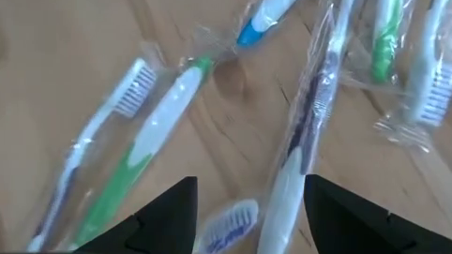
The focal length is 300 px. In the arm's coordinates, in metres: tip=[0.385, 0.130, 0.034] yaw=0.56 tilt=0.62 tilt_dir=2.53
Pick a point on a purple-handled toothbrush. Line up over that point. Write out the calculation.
Purple-handled toothbrush: at (293, 156)
Going straight down, the gripper lands at: (269, 187)
Offset right in the image ~ 0.012 m
Offset up in the image ~ 0.014 m
Image right, in the arm's axes = (cos(yaw), sin(yaw)) = (cos(0.56), sin(0.56)) = (0.847, 0.531)
Image up, in the arm's axes = (-sin(yaw), cos(yaw)) = (-0.531, 0.847)
Move = offset right * image right + offset up * image up = 0.012 * (0.847, 0.531) + 0.014 * (-0.531, 0.847) = (0.003, 0.018) m
New position = tip + move = (0.385, 0.130) + (0.003, 0.018) = (0.388, 0.148) m
Distance to move = sqrt(0.003**2 + 0.018**2) = 0.018 m
Lined up before moving (within 0.02 m)? 0.018 < 0.02, so yes
